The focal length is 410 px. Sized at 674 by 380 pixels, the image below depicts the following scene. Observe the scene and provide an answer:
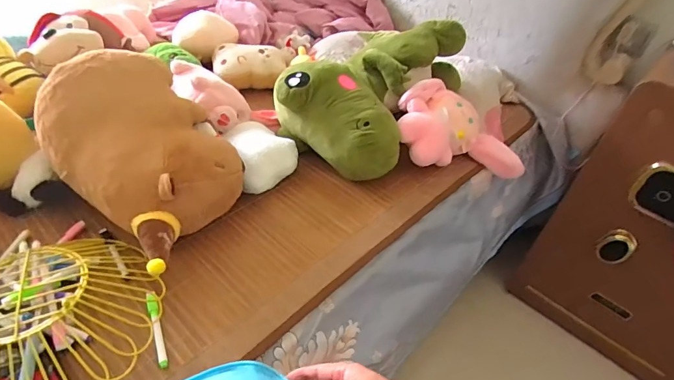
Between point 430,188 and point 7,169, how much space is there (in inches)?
29.53

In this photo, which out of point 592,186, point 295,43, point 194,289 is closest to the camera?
point 194,289

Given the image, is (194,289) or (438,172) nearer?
(194,289)

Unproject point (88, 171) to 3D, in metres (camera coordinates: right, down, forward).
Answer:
(-0.354, -0.027, 0.577)

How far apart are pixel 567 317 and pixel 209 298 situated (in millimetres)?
1043

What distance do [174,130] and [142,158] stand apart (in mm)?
62

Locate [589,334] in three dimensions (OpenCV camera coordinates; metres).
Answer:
(0.702, 0.403, 1.145)

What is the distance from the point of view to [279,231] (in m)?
0.693

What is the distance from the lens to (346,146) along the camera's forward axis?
28.56 inches

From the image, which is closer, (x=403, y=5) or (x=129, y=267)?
(x=129, y=267)

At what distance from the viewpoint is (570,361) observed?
3.985 feet

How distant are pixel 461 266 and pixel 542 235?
38.6 cm

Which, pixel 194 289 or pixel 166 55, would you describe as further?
pixel 166 55

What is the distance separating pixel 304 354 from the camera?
0.577m

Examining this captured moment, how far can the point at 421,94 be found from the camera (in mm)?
829

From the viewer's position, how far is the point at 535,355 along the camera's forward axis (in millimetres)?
1272

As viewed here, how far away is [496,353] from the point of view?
1.330 metres

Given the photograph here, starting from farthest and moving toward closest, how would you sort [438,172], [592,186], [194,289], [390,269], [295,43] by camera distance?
[295,43]
[592,186]
[438,172]
[390,269]
[194,289]

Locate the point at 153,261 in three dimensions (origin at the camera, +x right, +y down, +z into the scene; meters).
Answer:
(-0.235, 0.091, 0.519)

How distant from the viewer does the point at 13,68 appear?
0.795 meters

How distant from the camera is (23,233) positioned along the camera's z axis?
0.624 meters

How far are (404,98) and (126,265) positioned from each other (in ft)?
1.946

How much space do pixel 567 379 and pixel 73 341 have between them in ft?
4.360
